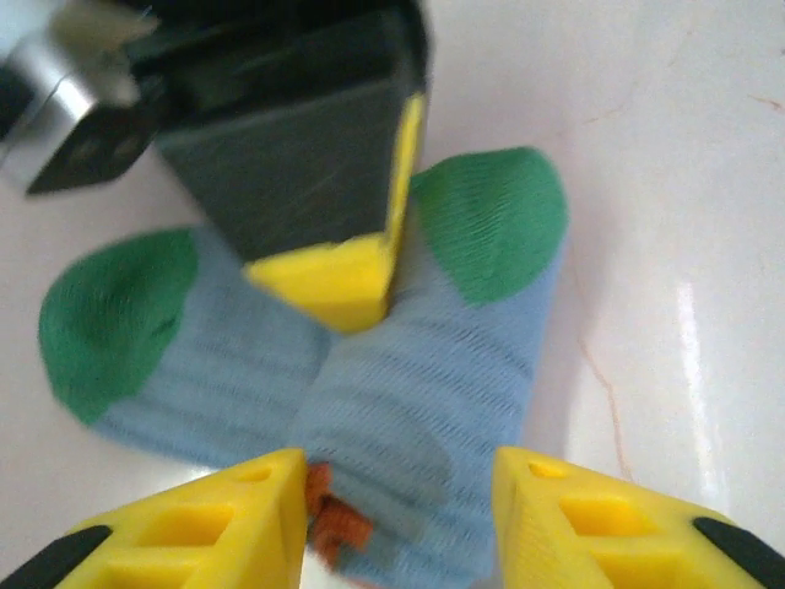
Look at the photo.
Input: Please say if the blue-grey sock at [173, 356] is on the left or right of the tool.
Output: left
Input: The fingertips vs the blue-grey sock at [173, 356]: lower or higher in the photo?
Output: lower
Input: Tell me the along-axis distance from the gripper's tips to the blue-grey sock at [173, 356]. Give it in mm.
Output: 58 mm
